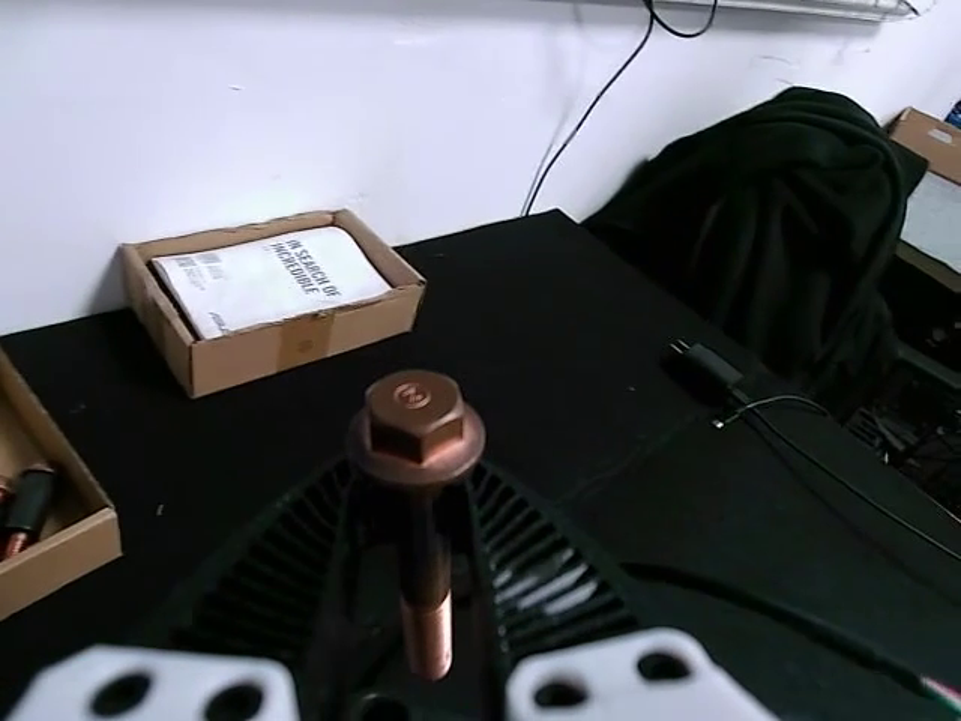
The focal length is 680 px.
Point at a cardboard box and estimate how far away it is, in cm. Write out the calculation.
Location: (207, 367)
Endpoints: (145, 324), (420, 275)
Size in the image = sqrt((420 - 145)^2 + (324 - 275)^2) = 279 px
Real size ≈ 18.0 cm
Depth = focal length * real size / size in the image = 680 * 18.0 / 279 = 43.9 cm
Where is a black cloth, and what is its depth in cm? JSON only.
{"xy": [766, 217], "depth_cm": 68.8}
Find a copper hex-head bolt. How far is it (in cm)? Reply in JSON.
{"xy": [415, 439], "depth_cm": 10.7}
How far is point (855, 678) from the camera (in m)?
0.410
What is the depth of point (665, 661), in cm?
7.7
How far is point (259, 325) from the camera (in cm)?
41.1
